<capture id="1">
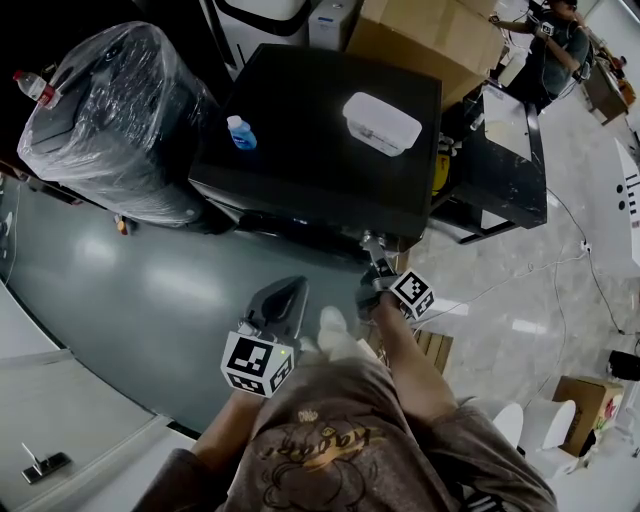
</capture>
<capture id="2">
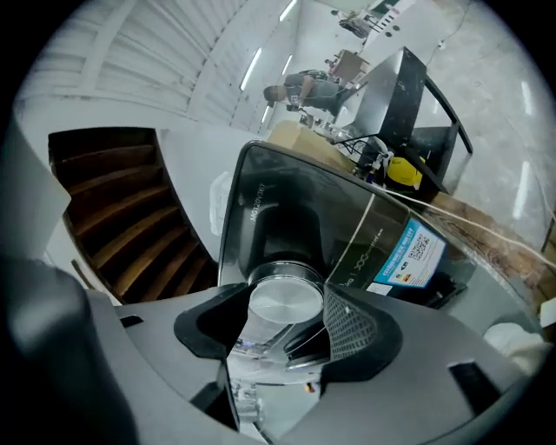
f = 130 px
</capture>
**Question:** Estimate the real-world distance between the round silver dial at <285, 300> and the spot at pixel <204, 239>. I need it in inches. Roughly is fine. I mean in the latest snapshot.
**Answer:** 75 inches.

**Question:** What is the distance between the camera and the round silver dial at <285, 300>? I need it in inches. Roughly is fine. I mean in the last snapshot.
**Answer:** 4 inches.

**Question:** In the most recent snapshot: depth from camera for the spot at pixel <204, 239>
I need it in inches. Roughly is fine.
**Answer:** 65 inches.

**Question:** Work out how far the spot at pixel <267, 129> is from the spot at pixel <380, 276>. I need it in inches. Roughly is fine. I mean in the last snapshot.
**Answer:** 204 inches.

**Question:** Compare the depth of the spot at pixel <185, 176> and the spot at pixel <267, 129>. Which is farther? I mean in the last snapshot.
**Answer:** The spot at pixel <267, 129>.

